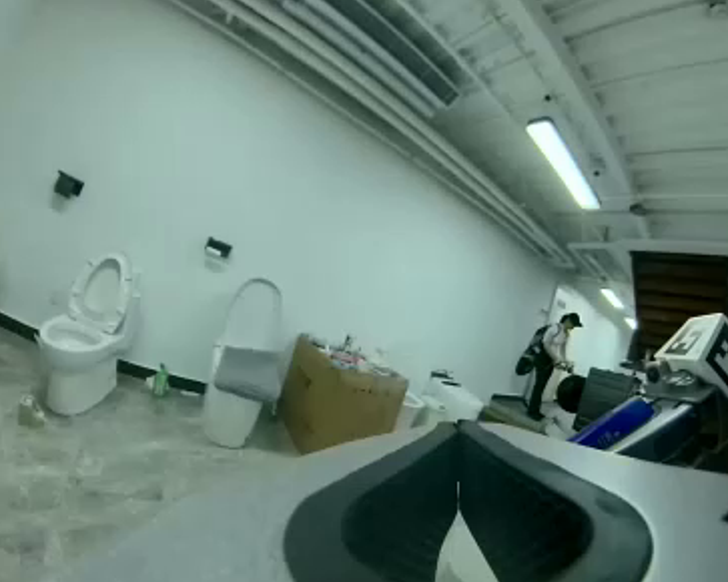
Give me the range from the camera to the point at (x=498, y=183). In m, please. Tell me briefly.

It's about 3.07 metres away.

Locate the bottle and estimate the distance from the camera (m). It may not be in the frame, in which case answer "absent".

(x=628, y=418), 0.19 metres

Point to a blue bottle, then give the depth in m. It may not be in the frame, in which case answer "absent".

absent

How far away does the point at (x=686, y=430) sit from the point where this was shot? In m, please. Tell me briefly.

I'd say 0.15 metres.

